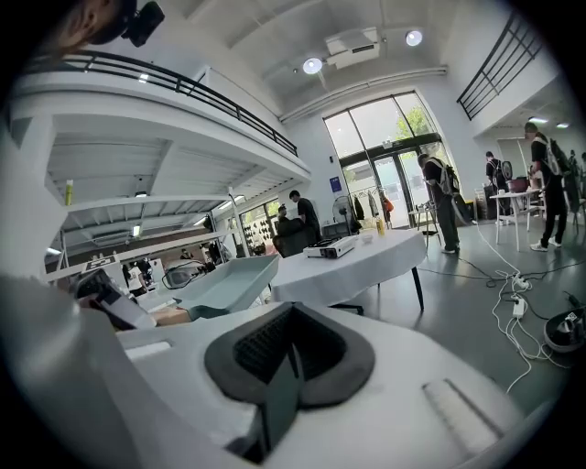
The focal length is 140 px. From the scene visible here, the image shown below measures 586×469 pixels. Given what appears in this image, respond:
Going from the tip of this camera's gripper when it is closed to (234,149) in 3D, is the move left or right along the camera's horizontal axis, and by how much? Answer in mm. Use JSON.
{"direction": "left", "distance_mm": 853}

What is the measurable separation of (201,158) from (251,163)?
103.3 cm

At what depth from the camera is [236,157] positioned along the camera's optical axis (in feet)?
6.501

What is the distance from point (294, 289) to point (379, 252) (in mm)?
502

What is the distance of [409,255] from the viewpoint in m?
0.703

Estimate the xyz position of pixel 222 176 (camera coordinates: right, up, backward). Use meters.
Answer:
(-1.597, 1.355, -2.833)

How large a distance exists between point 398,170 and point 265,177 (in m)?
3.799

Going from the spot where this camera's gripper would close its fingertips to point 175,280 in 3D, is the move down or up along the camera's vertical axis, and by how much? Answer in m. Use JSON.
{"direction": "down", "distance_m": 0.349}

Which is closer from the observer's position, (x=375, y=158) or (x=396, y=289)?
(x=396, y=289)

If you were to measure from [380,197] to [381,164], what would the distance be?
1.010 m

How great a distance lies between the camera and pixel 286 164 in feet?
9.504

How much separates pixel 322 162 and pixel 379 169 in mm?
1690

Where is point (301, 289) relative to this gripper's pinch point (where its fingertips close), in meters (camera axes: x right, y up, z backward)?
(0.050, -0.218, -0.558)

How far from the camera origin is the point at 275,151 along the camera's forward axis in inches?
101.19

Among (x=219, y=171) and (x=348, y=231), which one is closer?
(x=219, y=171)

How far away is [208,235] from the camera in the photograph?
1.310m

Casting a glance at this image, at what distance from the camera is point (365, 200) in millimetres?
3592

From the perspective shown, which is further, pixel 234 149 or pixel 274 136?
pixel 274 136

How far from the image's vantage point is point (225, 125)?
1.544 meters

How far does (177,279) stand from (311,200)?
153.40 inches

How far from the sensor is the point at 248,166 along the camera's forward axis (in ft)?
9.121

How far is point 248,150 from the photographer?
1.924m

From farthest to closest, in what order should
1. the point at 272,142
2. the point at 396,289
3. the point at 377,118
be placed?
the point at 377,118
the point at 272,142
the point at 396,289

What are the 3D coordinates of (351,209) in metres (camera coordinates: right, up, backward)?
(1.652, 0.749, -3.738)

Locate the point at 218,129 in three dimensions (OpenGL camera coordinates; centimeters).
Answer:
(-99.3, 141.3, -145.1)

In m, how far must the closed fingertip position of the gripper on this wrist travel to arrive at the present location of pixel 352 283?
0.675

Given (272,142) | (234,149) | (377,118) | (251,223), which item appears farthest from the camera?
(251,223)
